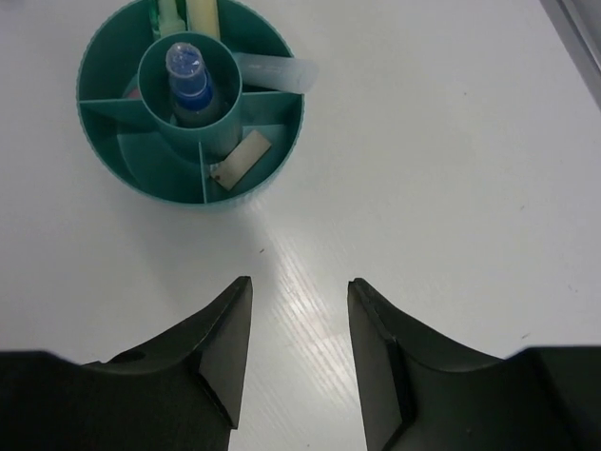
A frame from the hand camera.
<question>Which has the larger depth value, the surface at (218, 127) or the surface at (359, 131)?</question>
<answer>the surface at (359, 131)</answer>
<question>camera to the surface at (444, 25) distance pls</question>
<answer>38.8 cm</answer>
<question>What's the range from the camera to the surface at (271, 219)?</question>
<answer>34.8 cm</answer>
<question>How far away from the viewer does the surface at (452, 92) sit?</question>
<answer>38.5 cm</answer>
